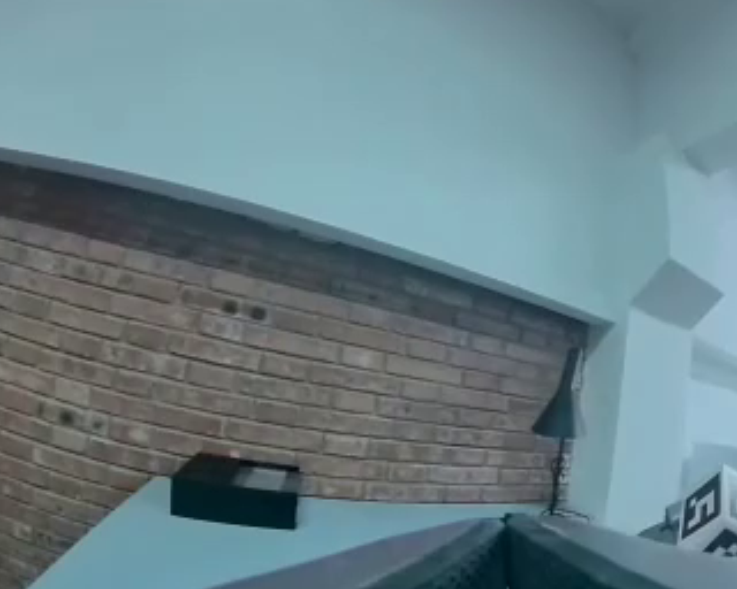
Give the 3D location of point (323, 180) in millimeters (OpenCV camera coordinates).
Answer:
(-115, -275, 883)

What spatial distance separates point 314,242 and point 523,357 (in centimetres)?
72.4

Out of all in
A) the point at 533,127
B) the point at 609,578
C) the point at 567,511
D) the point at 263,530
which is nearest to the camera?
the point at 609,578

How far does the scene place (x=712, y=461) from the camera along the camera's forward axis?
2.794 feet

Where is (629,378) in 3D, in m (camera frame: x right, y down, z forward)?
(0.817, 0.258, 0.869)

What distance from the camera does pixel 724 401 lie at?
46.30 inches

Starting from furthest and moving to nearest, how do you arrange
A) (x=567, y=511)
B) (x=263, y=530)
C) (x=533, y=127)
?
(x=533, y=127), (x=567, y=511), (x=263, y=530)

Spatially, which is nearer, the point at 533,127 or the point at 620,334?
the point at 620,334

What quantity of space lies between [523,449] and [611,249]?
30.73 inches

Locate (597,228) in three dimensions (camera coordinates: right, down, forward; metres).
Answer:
(0.768, -0.258, 1.028)

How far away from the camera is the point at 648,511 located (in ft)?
2.521

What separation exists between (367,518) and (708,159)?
169.5 centimetres

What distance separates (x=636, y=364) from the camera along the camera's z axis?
2.898 feet

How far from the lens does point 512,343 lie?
1.031m

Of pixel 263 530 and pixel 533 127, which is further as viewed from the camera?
pixel 533 127

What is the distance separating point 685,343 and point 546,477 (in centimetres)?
76.1

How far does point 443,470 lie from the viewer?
3.001 feet

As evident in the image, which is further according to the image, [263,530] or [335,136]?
[335,136]

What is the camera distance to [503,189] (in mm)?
975

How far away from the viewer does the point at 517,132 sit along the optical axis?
103.1 centimetres

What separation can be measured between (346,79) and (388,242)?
0.488 m

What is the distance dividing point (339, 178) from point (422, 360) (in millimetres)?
528

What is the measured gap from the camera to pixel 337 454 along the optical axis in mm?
885
